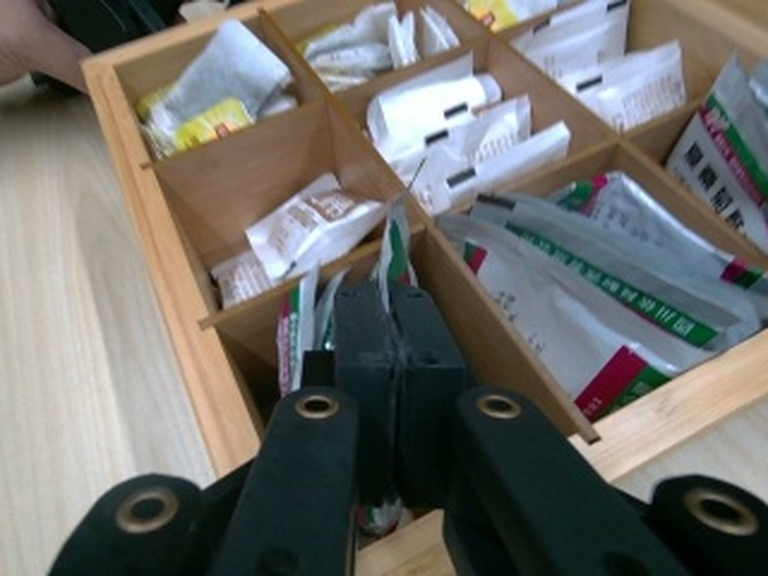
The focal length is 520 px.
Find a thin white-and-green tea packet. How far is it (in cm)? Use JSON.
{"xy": [608, 198], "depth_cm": 15.8}
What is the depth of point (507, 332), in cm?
13.1
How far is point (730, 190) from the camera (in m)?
0.154
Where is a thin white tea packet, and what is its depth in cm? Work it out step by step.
Position in the image: (320, 222)
Edges: (265, 263), (357, 197)
Apparent span = sqrt((357 - 265)^2 + (263 - 197)^2) = 113 px
Actual span ≈ 4.1 cm
Depth = focal length * actual span / apparent span = 520 * 4.1 / 113 = 18.9 cm
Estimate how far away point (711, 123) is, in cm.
15.9
